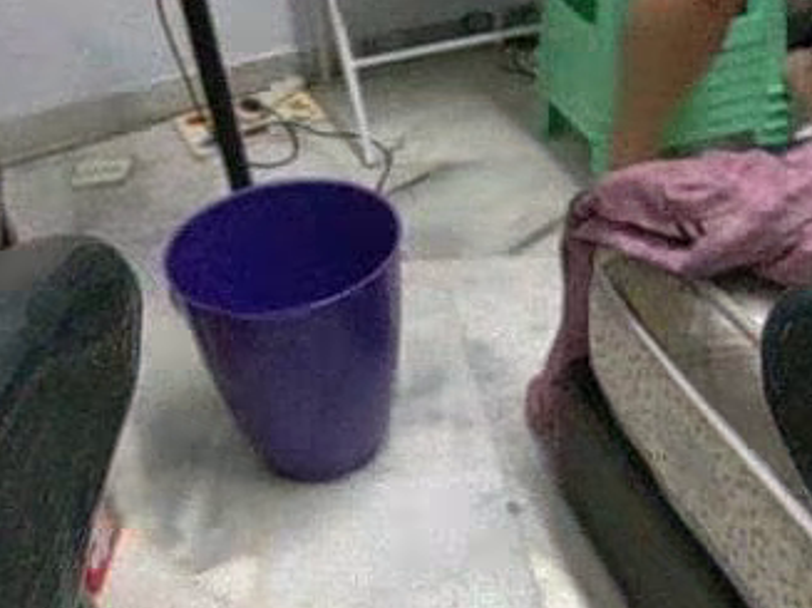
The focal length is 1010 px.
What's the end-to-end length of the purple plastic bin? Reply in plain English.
At its longest, the purple plastic bin measures roughly 33.0 centimetres.
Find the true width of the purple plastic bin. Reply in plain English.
The real width of the purple plastic bin is roughly 21.3 centimetres.
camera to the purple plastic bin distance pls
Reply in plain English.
The distance from the camera to the purple plastic bin is 96.9 centimetres.
